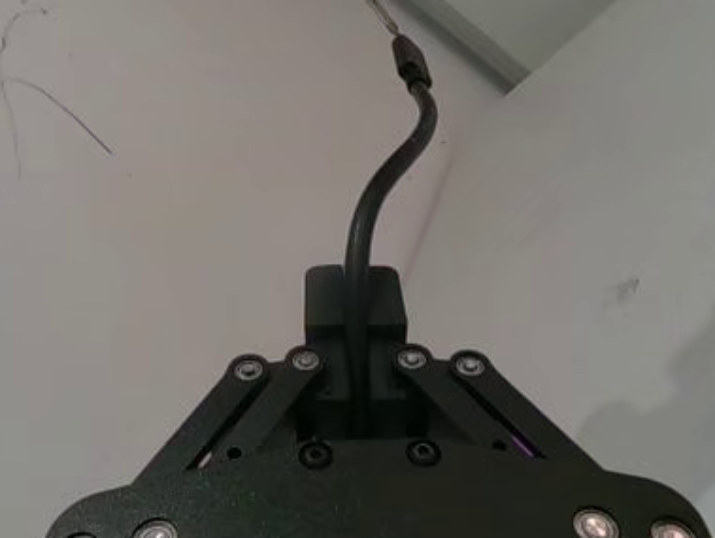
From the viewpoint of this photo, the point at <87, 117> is fifty-nine centimetres away.
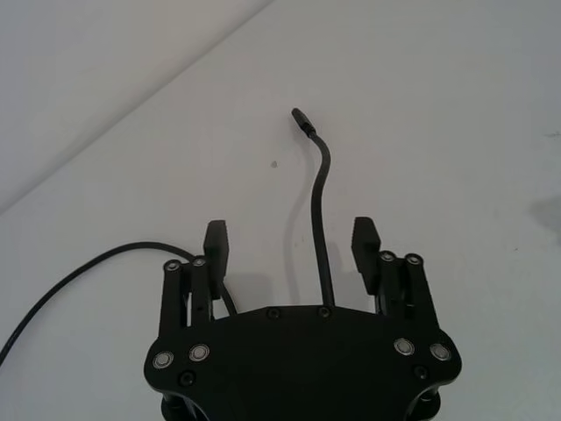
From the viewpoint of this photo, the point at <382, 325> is eleven centimetres away.
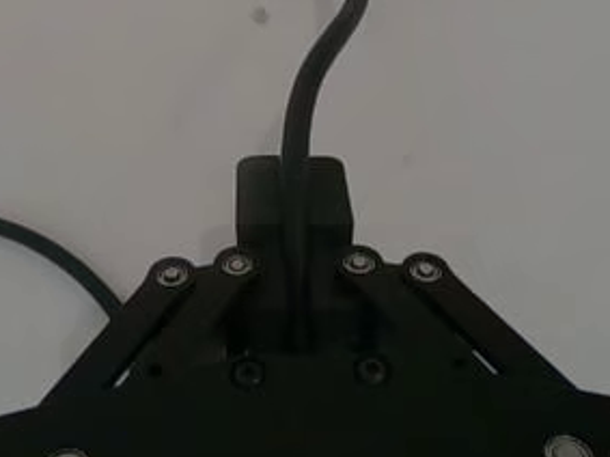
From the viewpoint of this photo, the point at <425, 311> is fourteen centimetres away.
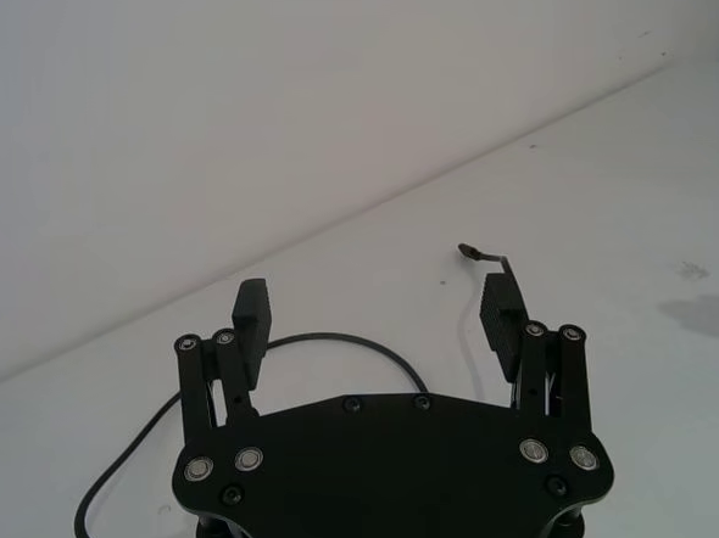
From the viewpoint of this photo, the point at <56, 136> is thirty-eight centimetres away.
